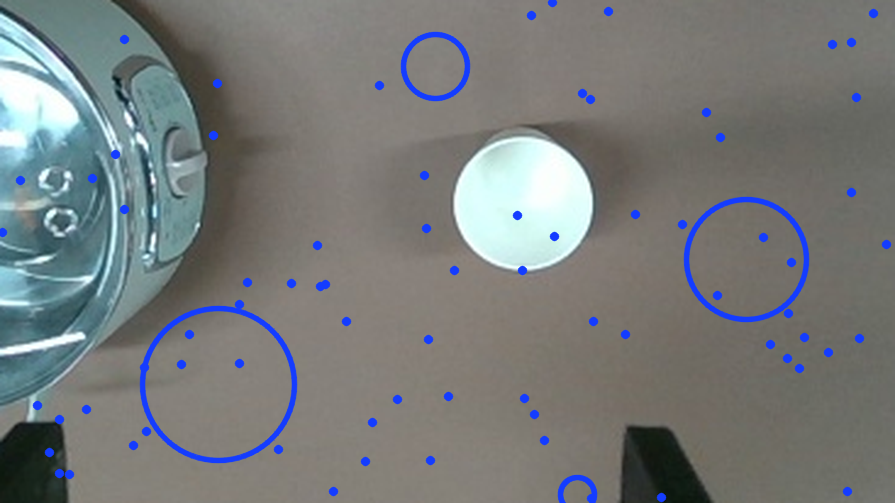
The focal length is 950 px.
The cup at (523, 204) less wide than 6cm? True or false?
false

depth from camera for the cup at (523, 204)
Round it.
53cm

